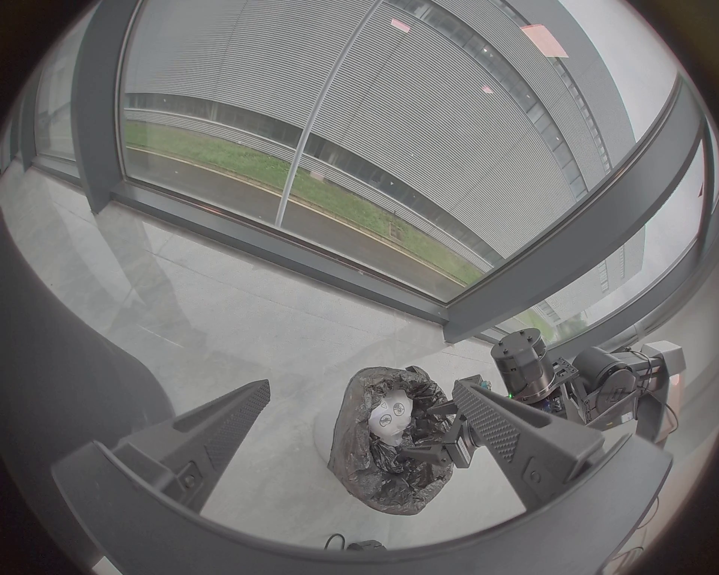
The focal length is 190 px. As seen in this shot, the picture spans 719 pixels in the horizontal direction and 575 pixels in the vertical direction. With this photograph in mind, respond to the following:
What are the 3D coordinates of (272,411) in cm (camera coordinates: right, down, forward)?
(-19.8, 27.8, 37.2)

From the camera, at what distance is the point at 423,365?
0.656 m

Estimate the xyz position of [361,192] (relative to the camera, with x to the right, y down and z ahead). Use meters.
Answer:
(0.005, -0.249, 0.473)

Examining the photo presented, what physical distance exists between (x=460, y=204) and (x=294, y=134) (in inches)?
17.89

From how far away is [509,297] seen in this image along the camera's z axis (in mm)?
569

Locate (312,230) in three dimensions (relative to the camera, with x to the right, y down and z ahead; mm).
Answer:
(-144, -179, 572)

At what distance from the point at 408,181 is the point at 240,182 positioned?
17.77 inches

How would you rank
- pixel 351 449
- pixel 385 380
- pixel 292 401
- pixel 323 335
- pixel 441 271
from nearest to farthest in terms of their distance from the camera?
pixel 351 449 < pixel 385 380 < pixel 292 401 < pixel 323 335 < pixel 441 271

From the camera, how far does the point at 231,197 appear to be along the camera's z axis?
0.478 m

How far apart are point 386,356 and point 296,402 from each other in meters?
0.307

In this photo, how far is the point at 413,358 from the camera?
25.50 inches

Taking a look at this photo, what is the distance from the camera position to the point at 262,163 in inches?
16.07

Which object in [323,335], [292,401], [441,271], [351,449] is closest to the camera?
[351,449]

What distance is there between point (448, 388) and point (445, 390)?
0.080 feet

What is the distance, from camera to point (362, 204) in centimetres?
49.8

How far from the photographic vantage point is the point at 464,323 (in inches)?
28.05

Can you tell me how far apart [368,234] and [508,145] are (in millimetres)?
446

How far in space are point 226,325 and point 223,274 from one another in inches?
5.95

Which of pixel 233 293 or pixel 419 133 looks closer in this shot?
pixel 419 133

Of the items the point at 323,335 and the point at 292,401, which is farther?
the point at 323,335

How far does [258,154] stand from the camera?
0.388 meters

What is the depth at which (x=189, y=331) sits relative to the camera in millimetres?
361

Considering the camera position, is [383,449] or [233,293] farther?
[233,293]
